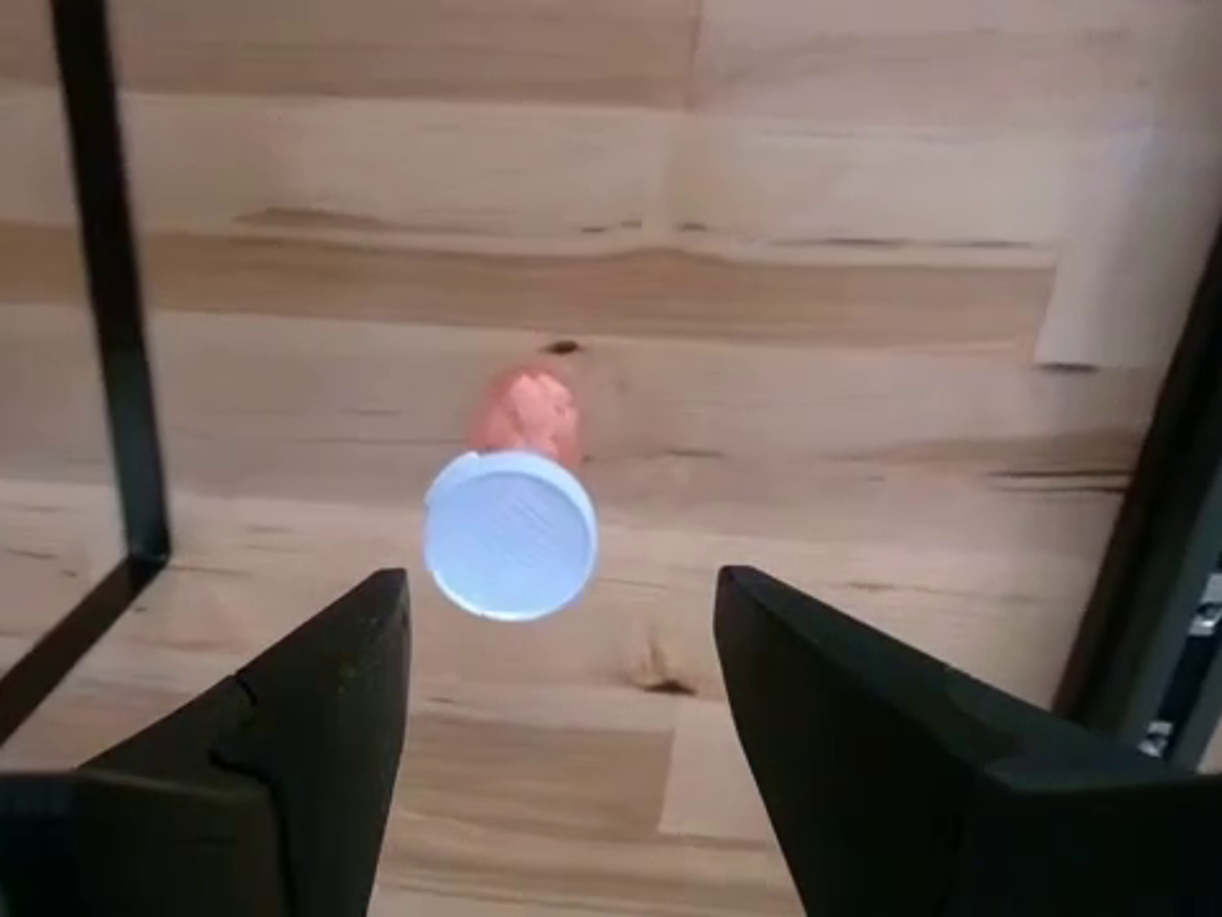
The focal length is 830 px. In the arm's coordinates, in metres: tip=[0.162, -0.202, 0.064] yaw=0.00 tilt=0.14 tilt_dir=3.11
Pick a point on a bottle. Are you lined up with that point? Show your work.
Bottle: pixel (512, 533)
Going straight down, the gripper lands at: (583, 550)
Error right in the image ≈ -0.011 m
Error up in the image ≈ 0.002 m
Image right, in the arm's axes = (cos(yaw), sin(yaw)) = (cos(0.00), sin(0.00)) = (1.000, 0.000)
Image up, in the arm's axes = (-sin(yaw), cos(yaw)) = (0.000, 1.000)
Move = error right × image right + error up × image up = -0.011 × (1.000, 0.000) + 0.002 × (0.000, 1.000) = (-0.011, 0.002) m
Goal = tip + move = (0.162, -0.202) + (-0.011, 0.002) = (0.151, -0.200) m
Distance to move = √((-0.011)² + 0.002²) = 0.011 m
Lined up (within 0.02 m)? 0.011 < 0.02, so yes
